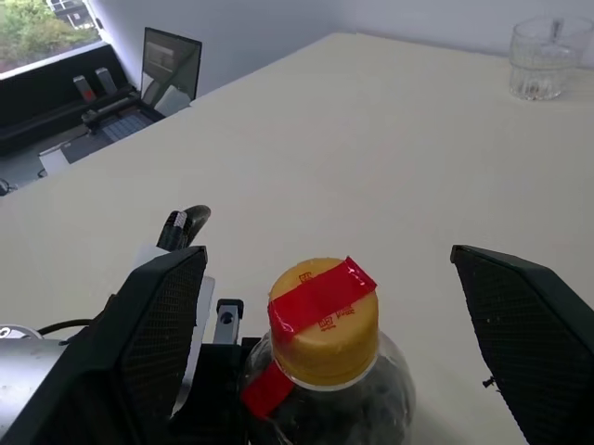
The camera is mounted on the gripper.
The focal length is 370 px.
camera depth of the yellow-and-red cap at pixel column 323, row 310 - 3.7 inches
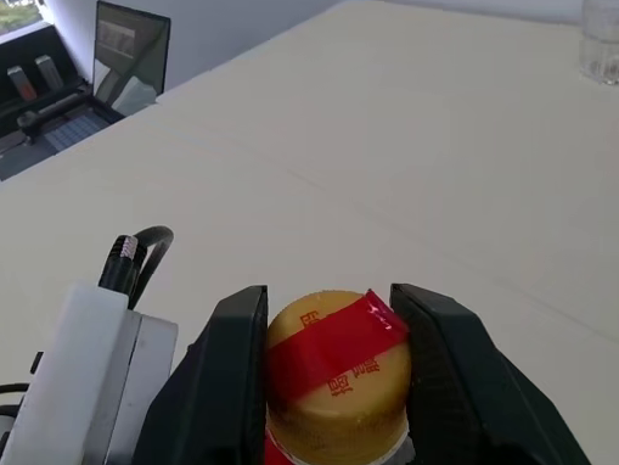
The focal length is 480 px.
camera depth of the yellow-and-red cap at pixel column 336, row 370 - 3.2 inches
